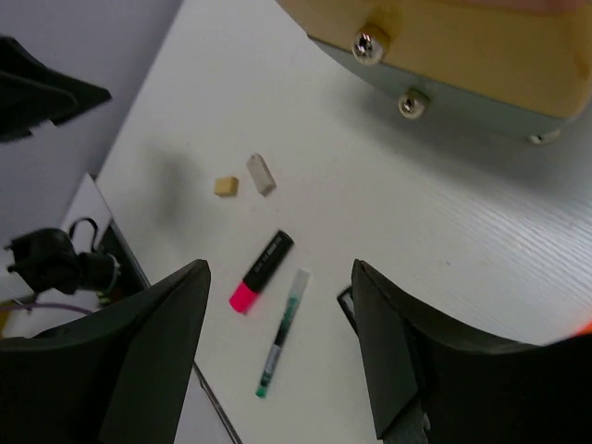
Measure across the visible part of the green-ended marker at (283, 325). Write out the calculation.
Real span: about 14.2 cm
Edges: (257, 396), (304, 271)
Span in the image = sqrt((304 - 257)^2 + (396 - 271)^2) = 134 px
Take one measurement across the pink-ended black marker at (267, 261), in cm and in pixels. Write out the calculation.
Real span: about 10.4 cm
Edges: (236, 309), (286, 234)
Span in the image = sqrt((286 - 236)^2 + (309 - 234)^2) = 90 px
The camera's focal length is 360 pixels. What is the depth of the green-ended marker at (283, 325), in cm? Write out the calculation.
Depth = focal length * real span / span in the image = 360 * 14.2 / 134 = 38.1 cm
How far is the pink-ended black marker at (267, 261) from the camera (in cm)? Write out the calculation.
Depth = focal length * real span / span in the image = 360 * 10.4 / 90 = 41.6 cm
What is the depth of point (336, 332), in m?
0.346
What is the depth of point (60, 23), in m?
0.635
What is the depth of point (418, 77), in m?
0.240
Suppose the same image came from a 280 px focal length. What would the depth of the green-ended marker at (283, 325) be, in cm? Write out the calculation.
Depth = focal length * real span / span in the image = 280 * 14.2 / 134 = 29.7 cm
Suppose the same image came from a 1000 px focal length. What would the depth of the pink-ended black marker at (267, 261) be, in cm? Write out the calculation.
Depth = focal length * real span / span in the image = 1000 * 10.4 / 90 = 115.6 cm
